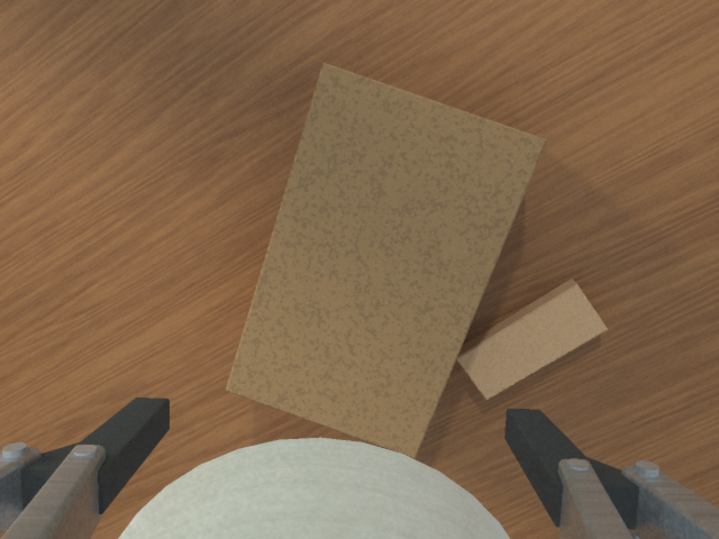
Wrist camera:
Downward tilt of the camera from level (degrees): 74 degrees
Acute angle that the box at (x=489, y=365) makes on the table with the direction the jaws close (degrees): 38 degrees
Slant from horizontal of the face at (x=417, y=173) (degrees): 0 degrees
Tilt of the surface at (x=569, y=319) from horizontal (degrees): 0 degrees
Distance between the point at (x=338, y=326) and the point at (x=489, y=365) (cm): 8.6cm
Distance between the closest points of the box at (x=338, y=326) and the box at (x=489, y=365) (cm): 0.7cm
